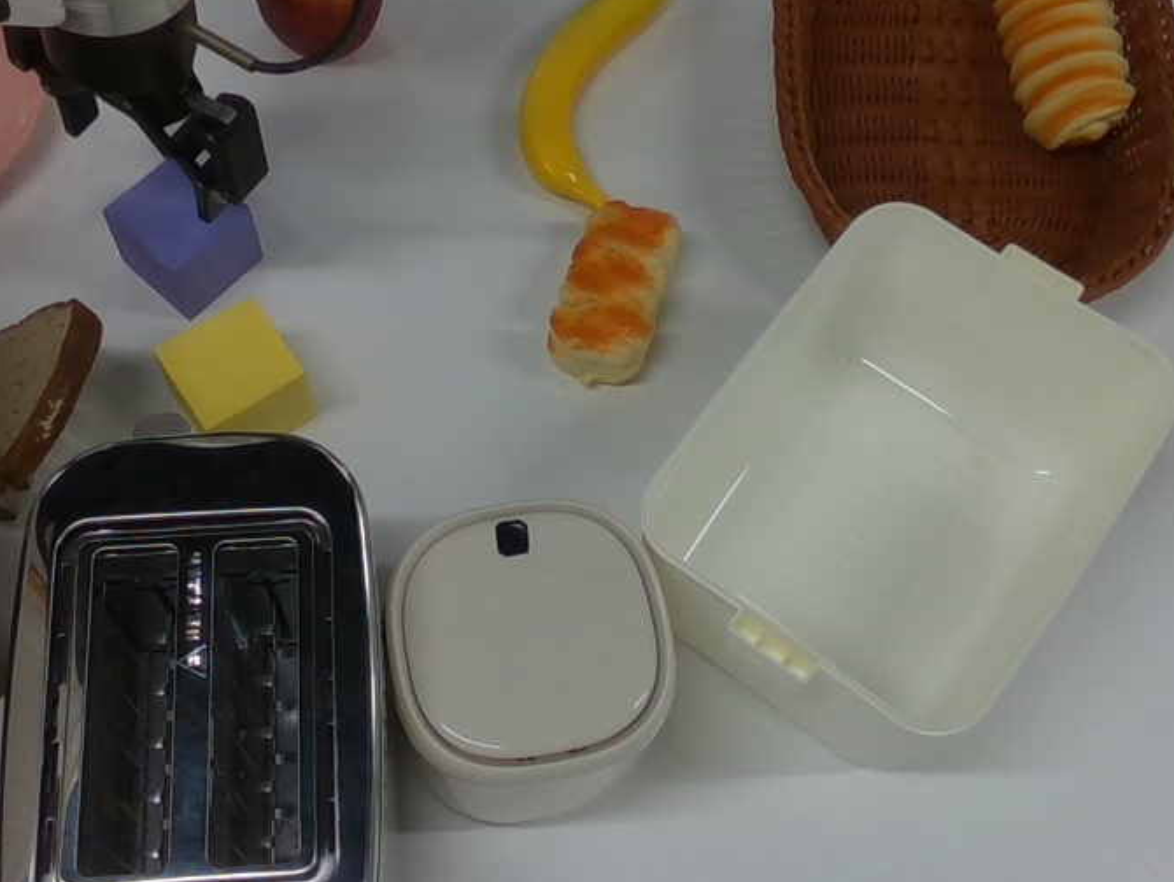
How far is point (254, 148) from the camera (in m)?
0.804
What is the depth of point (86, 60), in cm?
73.0
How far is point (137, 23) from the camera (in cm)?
70.0
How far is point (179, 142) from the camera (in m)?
0.804
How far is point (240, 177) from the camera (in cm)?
81.5
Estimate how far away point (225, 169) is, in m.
0.794
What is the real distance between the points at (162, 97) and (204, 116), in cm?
2.2
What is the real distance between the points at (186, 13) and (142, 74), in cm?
3.6
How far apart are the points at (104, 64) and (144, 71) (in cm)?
1.9
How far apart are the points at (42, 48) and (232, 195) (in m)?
0.135
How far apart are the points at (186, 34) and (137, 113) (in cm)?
5.8
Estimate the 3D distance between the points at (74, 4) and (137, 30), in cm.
4.2
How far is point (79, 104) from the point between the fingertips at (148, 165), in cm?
4.9
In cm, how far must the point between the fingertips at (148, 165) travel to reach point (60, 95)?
6.0
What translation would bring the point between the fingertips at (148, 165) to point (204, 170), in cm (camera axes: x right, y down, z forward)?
4.3, 1.2, -5.8
